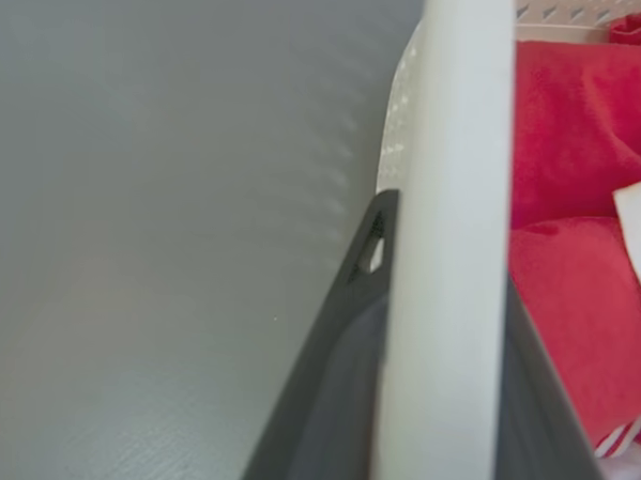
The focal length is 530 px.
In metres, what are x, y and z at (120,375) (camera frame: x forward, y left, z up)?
(0.196, 0.068, -0.046)

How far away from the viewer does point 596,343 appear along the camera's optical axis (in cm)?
13.8

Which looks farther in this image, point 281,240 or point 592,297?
point 281,240

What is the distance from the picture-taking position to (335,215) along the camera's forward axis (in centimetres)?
19.8

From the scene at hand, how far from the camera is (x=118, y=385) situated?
0.20 metres

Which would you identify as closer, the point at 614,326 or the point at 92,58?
the point at 614,326

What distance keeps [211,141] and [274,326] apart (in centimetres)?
7.1

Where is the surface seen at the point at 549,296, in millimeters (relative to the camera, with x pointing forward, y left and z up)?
(137, -62, -16)

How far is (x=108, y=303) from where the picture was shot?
0.19 m

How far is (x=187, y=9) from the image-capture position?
0.18 m

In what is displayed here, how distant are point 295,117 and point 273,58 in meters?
0.02

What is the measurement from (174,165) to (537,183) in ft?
0.40

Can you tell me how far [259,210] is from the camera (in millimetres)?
194

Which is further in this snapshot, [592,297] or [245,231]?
[245,231]

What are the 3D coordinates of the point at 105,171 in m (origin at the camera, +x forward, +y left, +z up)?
(0.185, 0.071, 0.024)

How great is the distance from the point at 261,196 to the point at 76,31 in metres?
0.08

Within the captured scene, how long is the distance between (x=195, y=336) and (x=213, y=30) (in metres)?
0.11

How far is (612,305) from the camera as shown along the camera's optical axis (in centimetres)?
13.7

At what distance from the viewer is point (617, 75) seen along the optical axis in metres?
0.14

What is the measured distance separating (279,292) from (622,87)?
136 millimetres

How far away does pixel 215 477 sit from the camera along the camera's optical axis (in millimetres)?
205
